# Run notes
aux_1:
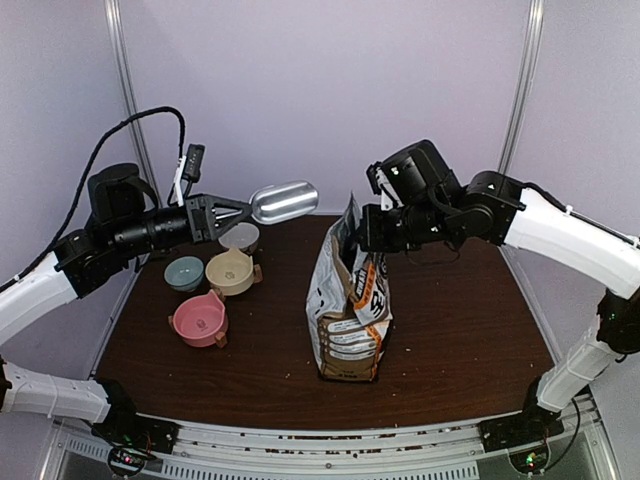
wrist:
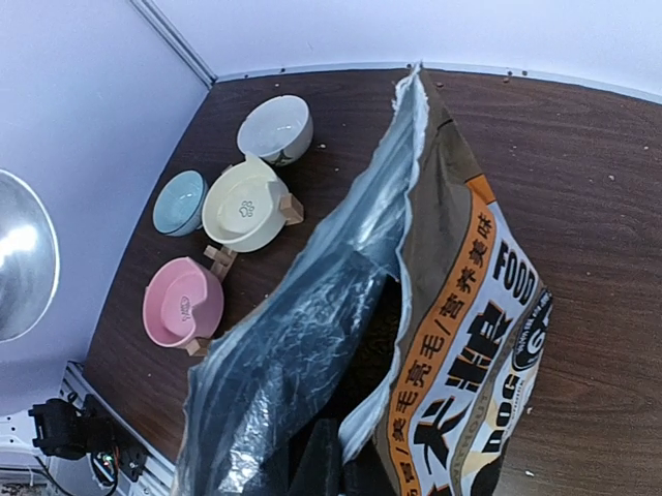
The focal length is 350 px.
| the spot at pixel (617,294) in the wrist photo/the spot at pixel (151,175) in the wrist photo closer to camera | The spot at pixel (617,294) in the wrist photo. |
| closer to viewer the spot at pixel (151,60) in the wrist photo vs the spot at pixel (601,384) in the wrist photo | The spot at pixel (601,384) in the wrist photo. |
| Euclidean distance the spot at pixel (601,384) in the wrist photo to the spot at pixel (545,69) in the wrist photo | 452 mm. |
